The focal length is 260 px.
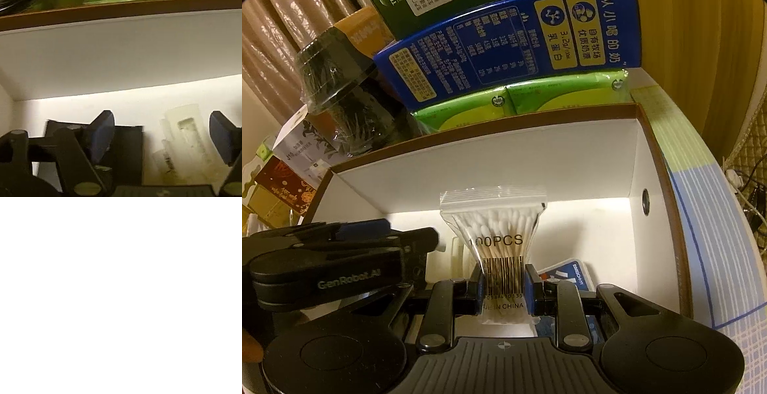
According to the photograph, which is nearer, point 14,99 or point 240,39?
point 240,39

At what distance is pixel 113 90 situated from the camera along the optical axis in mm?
253

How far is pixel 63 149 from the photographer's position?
8.8cm

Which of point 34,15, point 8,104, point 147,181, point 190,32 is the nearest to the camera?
point 34,15

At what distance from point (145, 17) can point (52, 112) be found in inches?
5.50

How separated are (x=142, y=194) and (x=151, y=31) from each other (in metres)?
0.141

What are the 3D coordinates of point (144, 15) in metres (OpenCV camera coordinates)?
(0.015, -0.056, 0.167)

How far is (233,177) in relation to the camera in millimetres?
66

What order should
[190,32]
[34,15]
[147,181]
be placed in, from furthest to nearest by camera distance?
[147,181] > [190,32] > [34,15]

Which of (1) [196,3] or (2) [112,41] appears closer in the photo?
(1) [196,3]

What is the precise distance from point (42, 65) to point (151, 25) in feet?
0.314

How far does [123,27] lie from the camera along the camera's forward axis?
0.576 feet

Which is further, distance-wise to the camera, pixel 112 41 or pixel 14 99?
pixel 14 99

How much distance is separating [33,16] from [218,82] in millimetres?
194

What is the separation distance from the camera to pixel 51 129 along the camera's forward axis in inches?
7.73

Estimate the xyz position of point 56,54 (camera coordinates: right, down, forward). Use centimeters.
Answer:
(-5.1, -3.3, 19.5)

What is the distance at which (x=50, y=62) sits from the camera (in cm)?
20.4

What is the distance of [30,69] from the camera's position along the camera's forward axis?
209mm

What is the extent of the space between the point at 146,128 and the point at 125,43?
3.45 inches

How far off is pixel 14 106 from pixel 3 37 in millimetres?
100

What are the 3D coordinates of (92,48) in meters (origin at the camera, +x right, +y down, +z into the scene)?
(-0.022, -0.037, 0.193)

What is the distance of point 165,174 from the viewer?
0.218 metres

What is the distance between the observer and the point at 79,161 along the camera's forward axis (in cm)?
8.1
